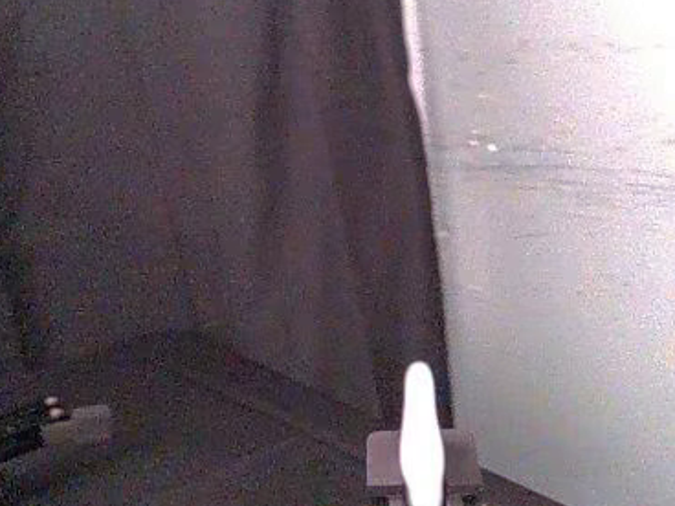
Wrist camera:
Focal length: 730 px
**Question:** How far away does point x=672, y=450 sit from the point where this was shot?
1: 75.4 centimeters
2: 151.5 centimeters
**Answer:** 1

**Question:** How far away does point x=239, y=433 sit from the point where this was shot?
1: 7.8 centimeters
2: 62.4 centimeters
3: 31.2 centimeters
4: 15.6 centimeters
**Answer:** 2

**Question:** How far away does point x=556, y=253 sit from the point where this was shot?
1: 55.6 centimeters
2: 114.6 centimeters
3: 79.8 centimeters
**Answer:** 3

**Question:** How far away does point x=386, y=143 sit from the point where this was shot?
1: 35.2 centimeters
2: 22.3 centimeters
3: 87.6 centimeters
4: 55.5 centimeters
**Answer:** 3

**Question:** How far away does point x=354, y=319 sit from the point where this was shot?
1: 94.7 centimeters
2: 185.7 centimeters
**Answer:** 1

